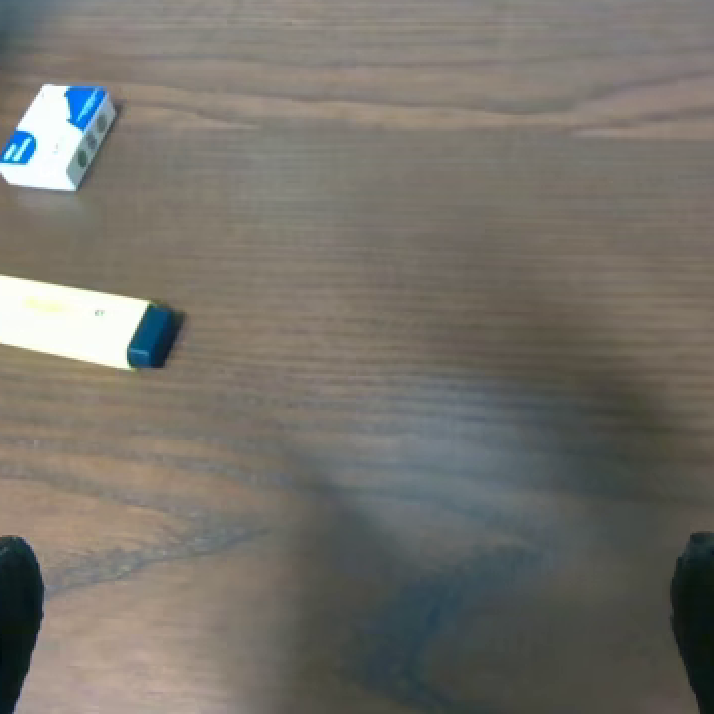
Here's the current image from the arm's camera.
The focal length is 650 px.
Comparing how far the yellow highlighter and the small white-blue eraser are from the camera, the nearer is the yellow highlighter.
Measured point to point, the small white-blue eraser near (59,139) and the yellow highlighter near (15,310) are four inches apart.
